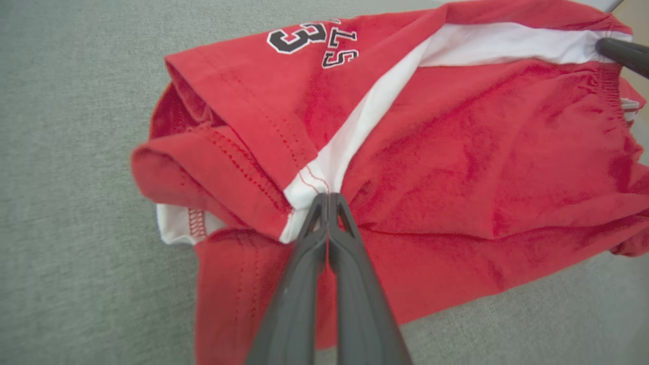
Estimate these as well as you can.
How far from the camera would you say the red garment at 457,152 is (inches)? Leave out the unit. 6.0
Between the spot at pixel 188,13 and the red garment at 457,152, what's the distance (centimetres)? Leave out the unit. 21.1
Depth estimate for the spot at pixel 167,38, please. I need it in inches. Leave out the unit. 6.2
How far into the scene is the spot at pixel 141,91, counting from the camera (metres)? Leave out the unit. 0.131
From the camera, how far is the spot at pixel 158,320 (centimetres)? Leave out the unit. 8.7
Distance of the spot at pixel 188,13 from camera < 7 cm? No.
